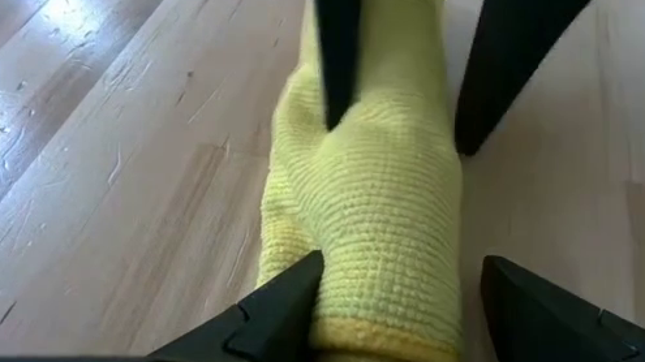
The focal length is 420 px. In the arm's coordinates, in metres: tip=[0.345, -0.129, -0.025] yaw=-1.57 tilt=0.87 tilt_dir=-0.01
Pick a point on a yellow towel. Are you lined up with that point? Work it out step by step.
Yellow towel: pixel (361, 199)
Where the gripper would land if lowered straight down: (413, 276)
Error right in the picture ≈ -0.013 m
Error up in the picture ≈ 0.012 m
Picture right, in the arm's axes = (cos(yaw), sin(yaw)) = (cos(-1.57), sin(-1.57)) = (0.001, -1.000)
Picture up, in the arm's axes = (-sin(yaw), cos(yaw)) = (1.000, 0.001)
Move = error right × picture right + error up × picture up = -0.013 × (0.001, -1.000) + 0.012 × (1.000, 0.001) = (0.012, 0.013) m
Goal = tip + move = (0.345, -0.129) + (0.012, 0.013) = (0.357, -0.116) m
Length of the move = √(0.012² + 0.013²) = 0.018 m
Lined up (within 0.02 m)? 0.018 < 0.02, so yes
